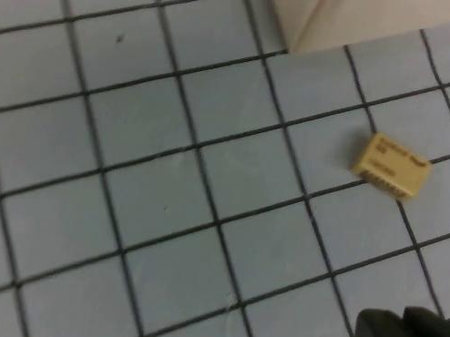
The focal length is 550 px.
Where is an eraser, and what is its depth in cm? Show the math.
Position in the image: (391, 164)
Opposite edges: (363, 150), (421, 186)
Size in the image = sqrt((421 - 363)**2 + (186 - 150)**2) = 68 px
True size ~ 3.8 cm
Depth = focal length * true size / size in the image = 550 * 3.8 / 68 = 30.7 cm
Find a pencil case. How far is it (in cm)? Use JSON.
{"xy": [368, 13], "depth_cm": 29.3}
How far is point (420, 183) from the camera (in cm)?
31.1
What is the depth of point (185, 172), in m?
0.300
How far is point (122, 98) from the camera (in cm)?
30.5
